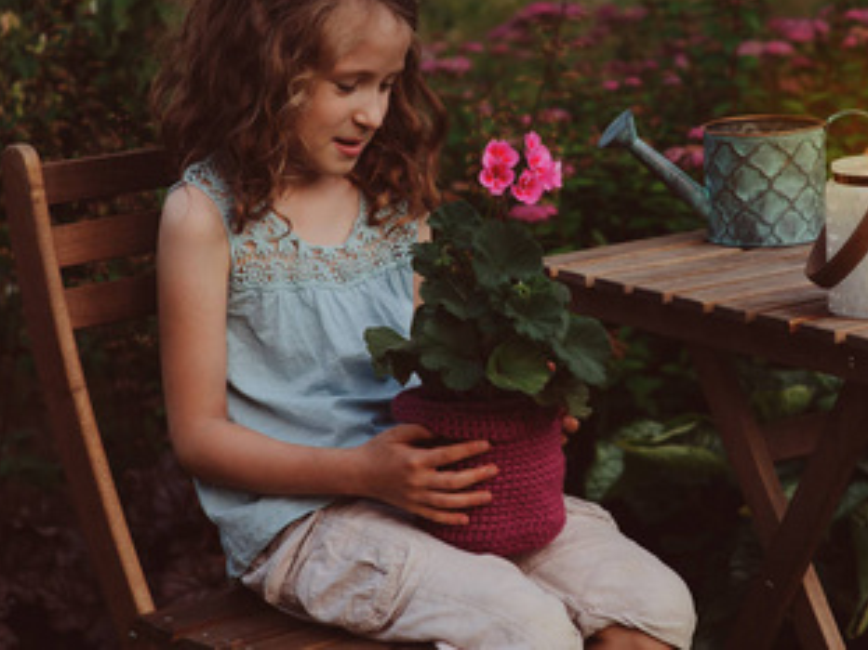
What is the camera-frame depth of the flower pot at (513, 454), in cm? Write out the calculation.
Edges: (392, 418), (563, 418)
Real size across the line of sight ≈ 21.0 cm
Size in pixels = 563 − 392 = 171 px
Focal length ≈ 1660 px
Depth = focal length × real size / size in pixels = 1660 × 21.0 / 171 = 203.9 cm
